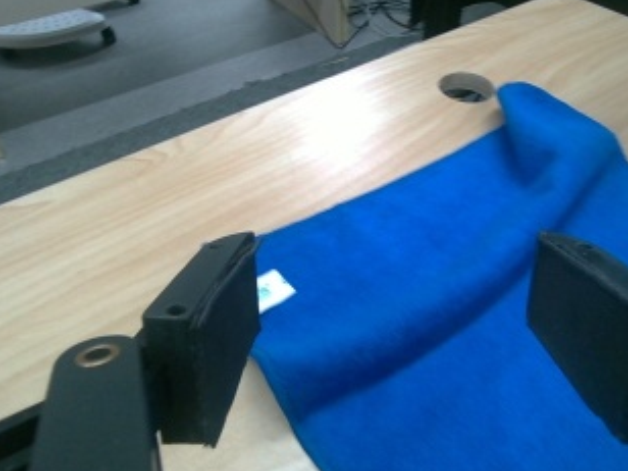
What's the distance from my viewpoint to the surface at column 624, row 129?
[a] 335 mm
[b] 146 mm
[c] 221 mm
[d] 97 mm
[a]
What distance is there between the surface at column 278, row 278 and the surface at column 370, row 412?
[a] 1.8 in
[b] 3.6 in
[b]
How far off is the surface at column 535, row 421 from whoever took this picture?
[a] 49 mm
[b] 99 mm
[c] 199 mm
[c]
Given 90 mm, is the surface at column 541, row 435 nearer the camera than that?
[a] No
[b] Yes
[a]
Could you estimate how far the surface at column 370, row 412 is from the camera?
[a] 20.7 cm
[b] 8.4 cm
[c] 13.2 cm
[a]
